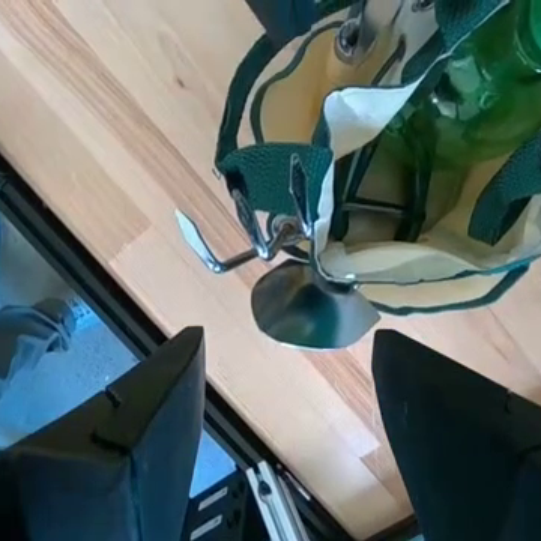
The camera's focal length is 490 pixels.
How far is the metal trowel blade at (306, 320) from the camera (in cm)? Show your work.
Actual span: about 2.6 cm
Opposite edges: (293, 346), (328, 281)
Apparent span = sqrt((328 - 293)^2 + (346 - 281)^2) = 74 px
Distance from the camera = focal length * actual span / apparent span = 490 * 2.6 / 74 = 17.2 cm
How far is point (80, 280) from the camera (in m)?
0.35
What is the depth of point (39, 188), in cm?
33.6
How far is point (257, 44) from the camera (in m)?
0.21
